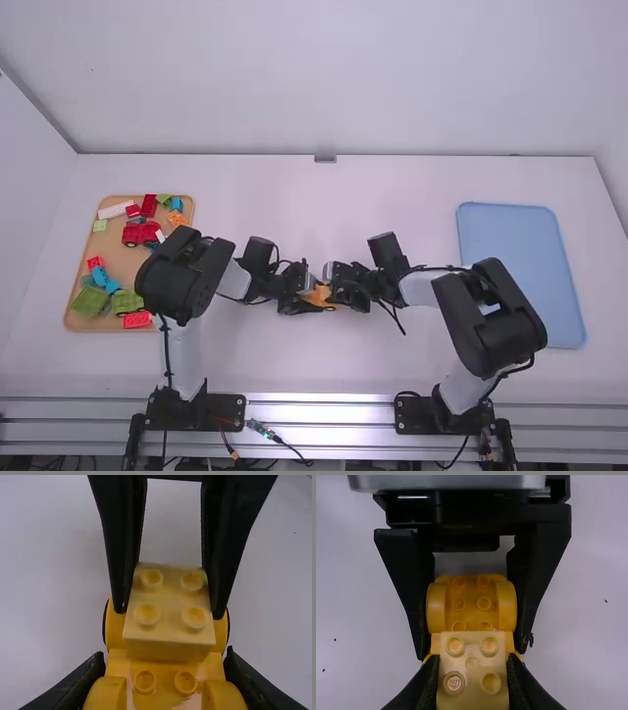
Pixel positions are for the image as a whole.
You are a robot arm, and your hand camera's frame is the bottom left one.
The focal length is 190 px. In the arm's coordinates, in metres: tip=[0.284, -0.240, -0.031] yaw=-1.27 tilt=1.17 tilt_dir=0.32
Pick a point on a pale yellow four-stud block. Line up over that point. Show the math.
Pale yellow four-stud block: at (168, 603)
Spot straight below the gripper: (161, 663)
Error right in the image ≈ 0.004 m
Error up in the image ≈ 0.010 m
Image right, in the arm's axes = (cos(yaw), sin(yaw)) = (cos(-1.27), sin(-1.27)) = (0.296, -0.955)
Image up, in the arm's axes = (-sin(yaw), cos(yaw)) = (0.955, 0.296)
Move = error right × image right + error up × image up = 0.004 × (0.296, -0.955) + 0.010 × (0.955, 0.296) = (0.011, -0.001) m
Goal = tip + move = (0.284, -0.240) + (0.011, -0.001) = (0.295, -0.241) m
Length of the move = √(0.011² + (-0.001)²) = 0.011 m
Lined up before the move (within 0.02 m)? 0.011 < 0.02, so yes
